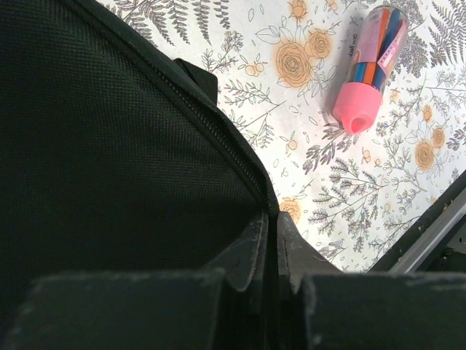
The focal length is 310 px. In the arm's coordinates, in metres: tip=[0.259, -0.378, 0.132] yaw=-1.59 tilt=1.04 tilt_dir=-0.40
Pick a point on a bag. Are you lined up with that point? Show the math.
Bag: at (121, 185)
Going straight down, the gripper lands at: (195, 208)
Error right in the picture ≈ -0.064 m
Error up in the picture ≈ 0.015 m
Picture right, in the arm's axes = (cos(yaw), sin(yaw)) = (cos(-1.59), sin(-1.59)) = (-0.019, -1.000)
Picture up, in the arm's axes = (-sin(yaw), cos(yaw)) = (1.000, -0.019)
Move = error right · picture right + error up · picture up = -0.064 · (-0.019, -1.000) + 0.015 · (1.000, -0.019) = (0.016, 0.064) m
Goal = tip + move = (0.259, -0.378) + (0.016, 0.064) = (0.275, -0.314) m
Distance to move = √(0.016² + 0.064²) = 0.066 m
Lined up (within 0.02 m)? 0.066 ≥ 0.02, so no
